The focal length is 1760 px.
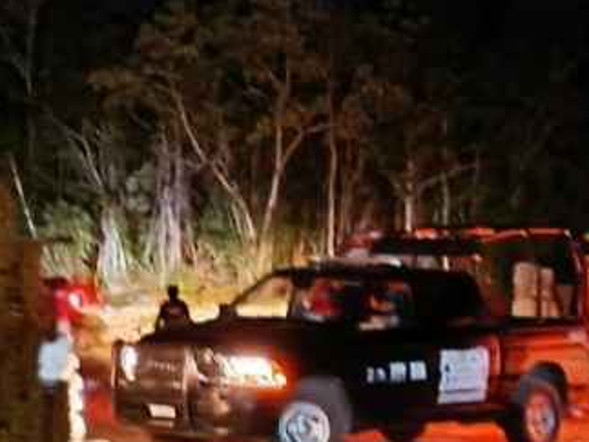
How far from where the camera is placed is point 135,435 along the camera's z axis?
18347 mm

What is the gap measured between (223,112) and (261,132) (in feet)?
3.13

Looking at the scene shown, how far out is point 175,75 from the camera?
32802 millimetres

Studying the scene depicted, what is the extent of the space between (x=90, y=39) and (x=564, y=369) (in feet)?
67.7

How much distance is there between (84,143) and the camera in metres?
36.0

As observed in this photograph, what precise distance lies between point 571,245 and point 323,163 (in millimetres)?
15405

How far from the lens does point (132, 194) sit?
35.3 meters

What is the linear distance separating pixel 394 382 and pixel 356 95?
1668 centimetres

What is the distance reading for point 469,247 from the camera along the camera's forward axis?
20.5 m

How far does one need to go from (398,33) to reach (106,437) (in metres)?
16.4

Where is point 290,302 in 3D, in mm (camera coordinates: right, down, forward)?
(-40, 776, 16884)

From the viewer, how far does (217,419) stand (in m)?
15.4

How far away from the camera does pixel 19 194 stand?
35633 millimetres

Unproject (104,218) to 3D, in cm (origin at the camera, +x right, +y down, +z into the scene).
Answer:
(-375, -6, 3468)

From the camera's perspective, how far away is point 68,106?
3638 centimetres

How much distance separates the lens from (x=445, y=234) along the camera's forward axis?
22.0 meters

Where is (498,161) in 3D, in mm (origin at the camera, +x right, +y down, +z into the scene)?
(4176, -1216, 36426)
